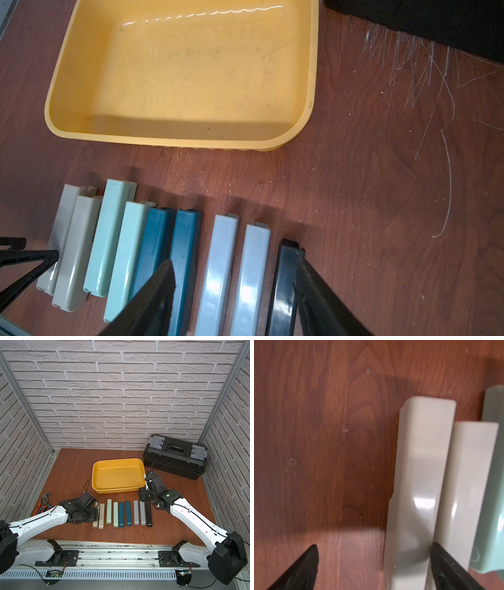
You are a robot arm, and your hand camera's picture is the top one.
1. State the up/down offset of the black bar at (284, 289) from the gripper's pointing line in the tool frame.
Down by 4.1 inches
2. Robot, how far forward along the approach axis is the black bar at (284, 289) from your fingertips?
About 2.2 inches
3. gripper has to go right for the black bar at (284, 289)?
Yep
